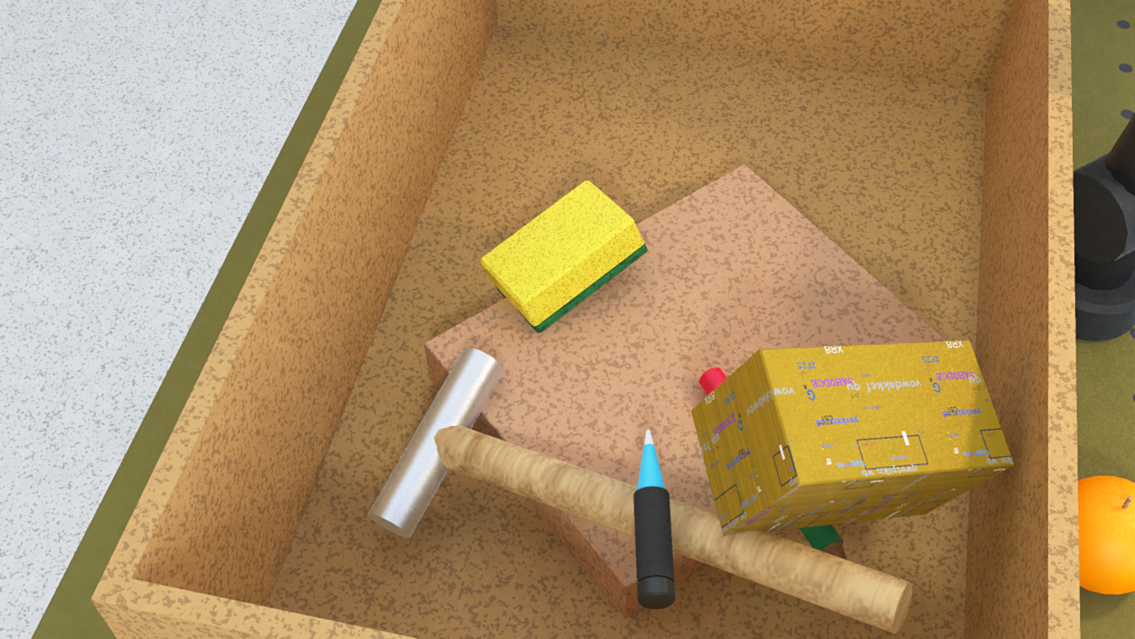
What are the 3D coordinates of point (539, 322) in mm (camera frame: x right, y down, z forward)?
(-17, 2, 783)

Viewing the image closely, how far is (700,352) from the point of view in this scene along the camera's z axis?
0.780 metres

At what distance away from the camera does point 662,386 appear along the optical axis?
0.765m

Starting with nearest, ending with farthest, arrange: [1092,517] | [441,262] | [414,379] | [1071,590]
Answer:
[1071,590]
[1092,517]
[414,379]
[441,262]

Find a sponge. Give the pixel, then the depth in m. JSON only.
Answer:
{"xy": [564, 255], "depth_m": 0.779}

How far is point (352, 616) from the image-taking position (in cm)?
72.0

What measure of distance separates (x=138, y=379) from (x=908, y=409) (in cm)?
127.2

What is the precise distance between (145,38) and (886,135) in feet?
4.882

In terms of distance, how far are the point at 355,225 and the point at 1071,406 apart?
40.3cm

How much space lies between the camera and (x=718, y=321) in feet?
2.604

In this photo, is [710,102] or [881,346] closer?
[881,346]

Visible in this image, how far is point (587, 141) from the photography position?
945 millimetres

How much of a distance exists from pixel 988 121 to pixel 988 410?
0.364 metres

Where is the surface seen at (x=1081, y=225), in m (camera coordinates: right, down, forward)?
(0.304, -0.056, 0.777)

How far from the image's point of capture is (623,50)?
3.300ft

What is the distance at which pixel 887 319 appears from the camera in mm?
793

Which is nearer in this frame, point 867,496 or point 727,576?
point 867,496

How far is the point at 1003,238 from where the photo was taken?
0.793 metres

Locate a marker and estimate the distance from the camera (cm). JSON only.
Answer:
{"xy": [653, 533], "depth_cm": 63.3}
